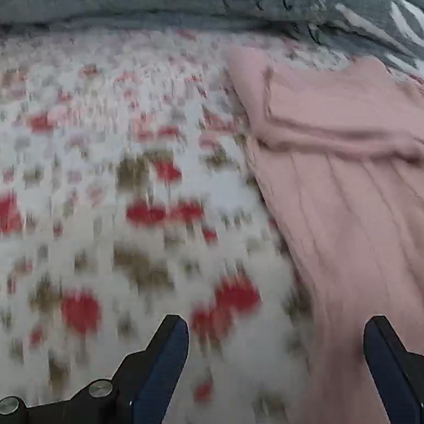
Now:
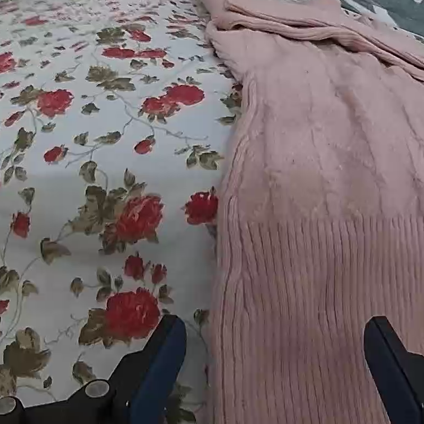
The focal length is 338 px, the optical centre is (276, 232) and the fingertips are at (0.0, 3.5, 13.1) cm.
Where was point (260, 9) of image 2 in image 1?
[308, 116]
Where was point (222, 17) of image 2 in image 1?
[265, 129]
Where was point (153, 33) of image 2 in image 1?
[184, 163]
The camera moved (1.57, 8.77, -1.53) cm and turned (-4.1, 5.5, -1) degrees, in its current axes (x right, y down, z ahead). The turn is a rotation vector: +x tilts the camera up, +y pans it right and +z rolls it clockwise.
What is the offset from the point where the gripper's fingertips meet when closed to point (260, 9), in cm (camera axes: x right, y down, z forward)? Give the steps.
Same point in image 1: (308, 116)
Lens distortion: too large to triangulate
Depth by eye ≈ 23.2 cm
Right of the camera ≈ -1.4 cm
Down from the camera ≈ -18.3 cm
Offset = (right, down, depth) - fingertips = (-1.4, -18.3, 23.2) - (0.0, 3.5, 13.1) = (-1.4, -21.8, 10.1) cm
Is that point where the fingertips would close? no
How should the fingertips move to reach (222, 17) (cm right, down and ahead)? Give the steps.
Same point in image 1: (265, 129)
Lens distortion: too large to triangulate
Depth by eye ≈ 22.3 cm
Right of the camera ≈ -4.2 cm
Down from the camera ≈ -16.9 cm
Offset = (right, down, depth) - fingertips = (-4.2, -16.9, 22.3) - (0.0, 3.5, 13.1) = (-4.2, -20.4, 9.2) cm
Is that point where the fingertips would close? no
